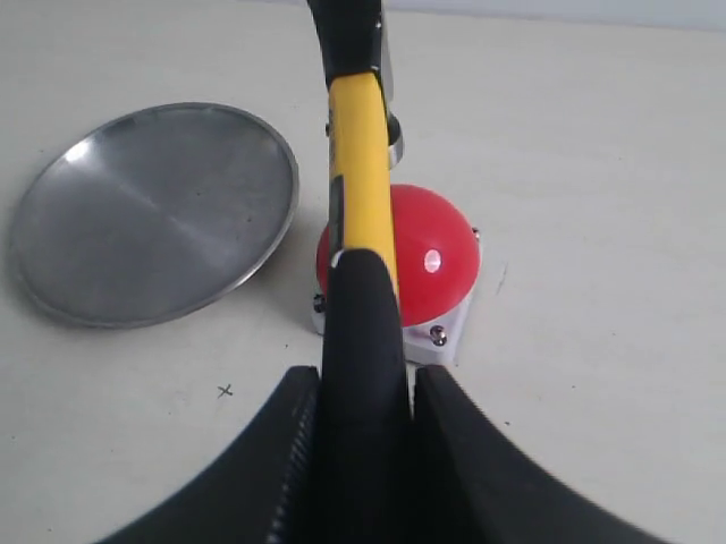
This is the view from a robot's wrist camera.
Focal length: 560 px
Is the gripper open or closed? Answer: Closed around a handle
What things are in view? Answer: A silver plate, a red dome button on a white base, a black and yellow hammer-like tool and dark gripper fingers.
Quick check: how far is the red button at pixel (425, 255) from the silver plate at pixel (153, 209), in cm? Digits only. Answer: 22.0
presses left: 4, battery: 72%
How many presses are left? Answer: 4 presses
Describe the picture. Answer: A gripper holds a black and yellow hammer-like tool over a pale surface with a round silver plate and a red dome button on a white base.
